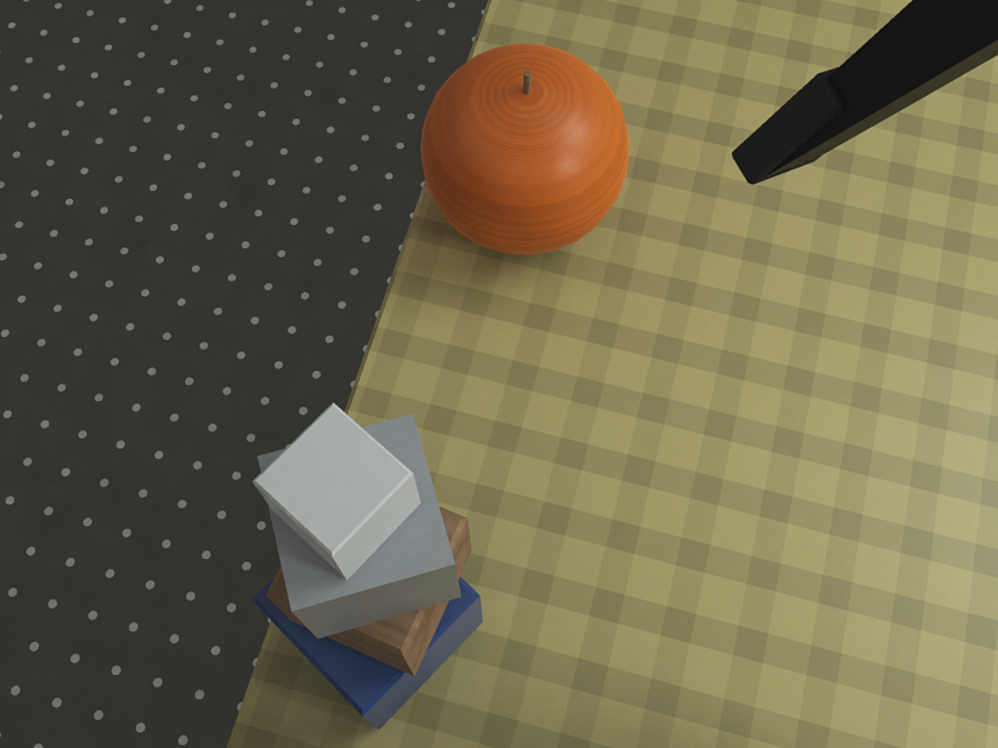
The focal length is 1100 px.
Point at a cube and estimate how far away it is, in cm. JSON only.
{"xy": [339, 490], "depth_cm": 23.5}
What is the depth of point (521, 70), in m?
0.378
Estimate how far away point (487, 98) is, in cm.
37.4
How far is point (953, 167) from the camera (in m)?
0.443
